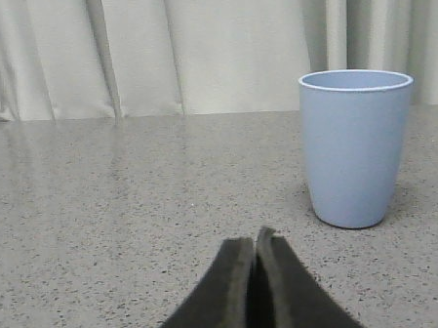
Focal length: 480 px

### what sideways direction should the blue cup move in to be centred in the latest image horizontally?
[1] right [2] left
[2] left

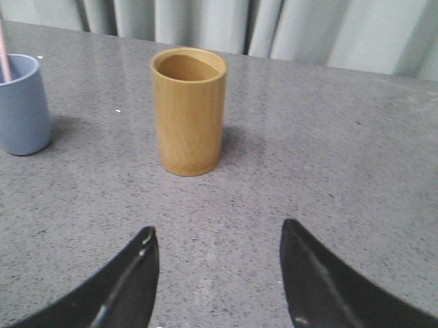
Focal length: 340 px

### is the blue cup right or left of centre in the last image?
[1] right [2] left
[2] left

